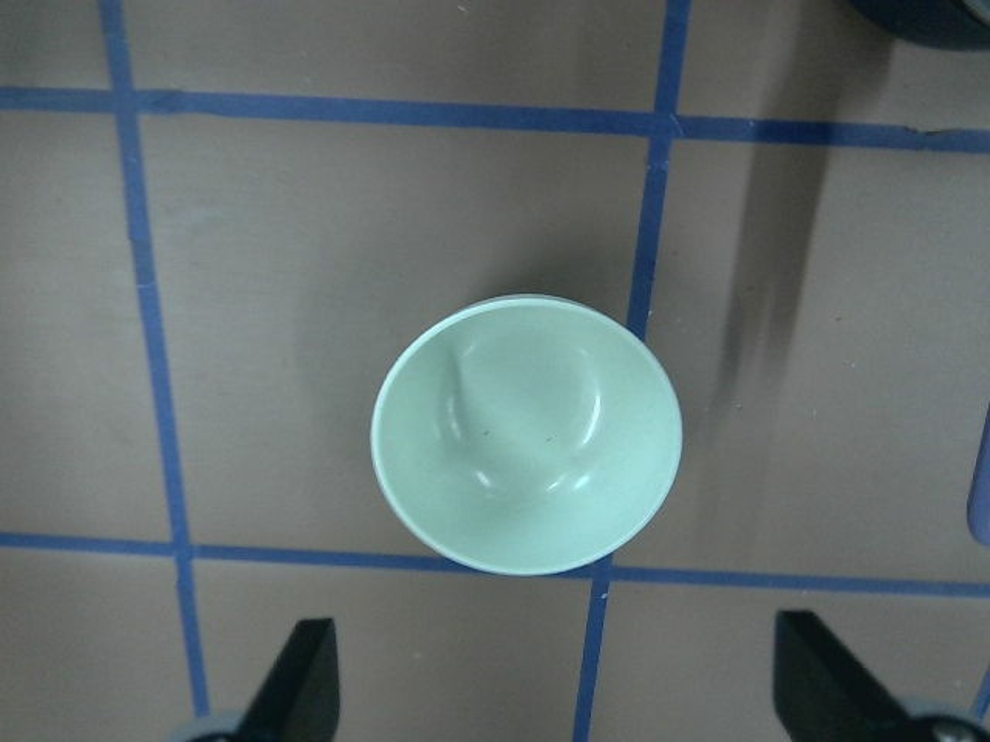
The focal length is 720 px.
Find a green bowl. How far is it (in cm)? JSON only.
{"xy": [528, 416], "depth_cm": 32.7}
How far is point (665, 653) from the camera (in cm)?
38.1
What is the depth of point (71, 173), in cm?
30.0
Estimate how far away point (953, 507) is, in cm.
35.3
